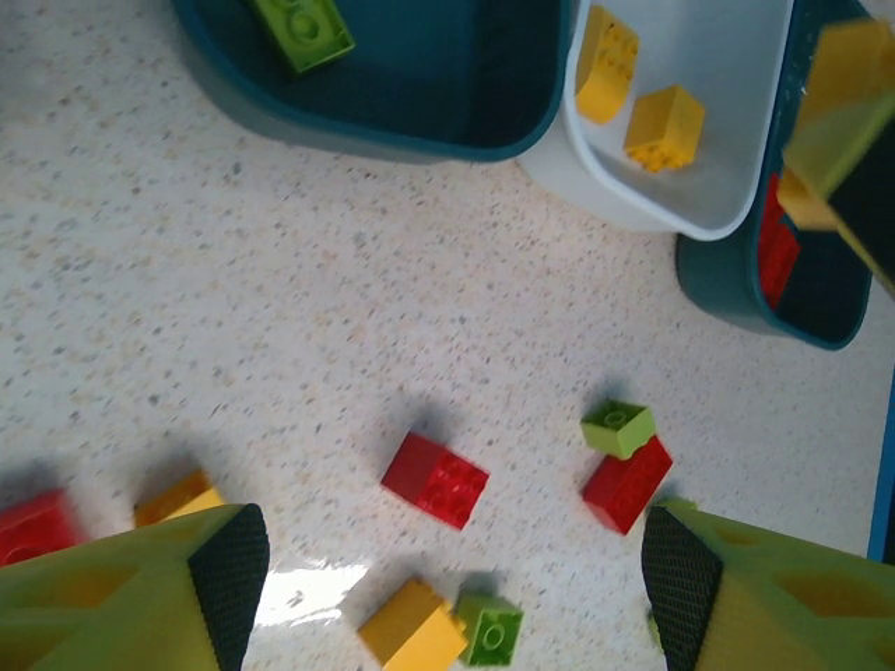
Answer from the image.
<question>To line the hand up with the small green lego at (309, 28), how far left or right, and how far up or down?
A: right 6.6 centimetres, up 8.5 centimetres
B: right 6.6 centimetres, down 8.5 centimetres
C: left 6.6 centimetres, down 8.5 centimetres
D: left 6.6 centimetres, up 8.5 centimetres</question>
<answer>D</answer>
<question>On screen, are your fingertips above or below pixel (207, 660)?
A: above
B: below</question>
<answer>A</answer>
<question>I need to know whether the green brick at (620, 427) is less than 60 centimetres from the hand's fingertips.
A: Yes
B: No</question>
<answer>A</answer>
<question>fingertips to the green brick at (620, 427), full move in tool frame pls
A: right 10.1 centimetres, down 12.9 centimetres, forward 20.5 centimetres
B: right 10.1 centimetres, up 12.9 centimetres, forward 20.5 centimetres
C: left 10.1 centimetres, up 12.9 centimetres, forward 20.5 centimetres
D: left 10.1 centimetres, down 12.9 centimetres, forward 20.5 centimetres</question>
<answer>A</answer>
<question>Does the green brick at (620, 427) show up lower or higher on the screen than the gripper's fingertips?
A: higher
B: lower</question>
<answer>A</answer>
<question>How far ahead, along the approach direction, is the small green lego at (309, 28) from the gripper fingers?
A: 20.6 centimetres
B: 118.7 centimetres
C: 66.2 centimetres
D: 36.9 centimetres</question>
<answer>A</answer>
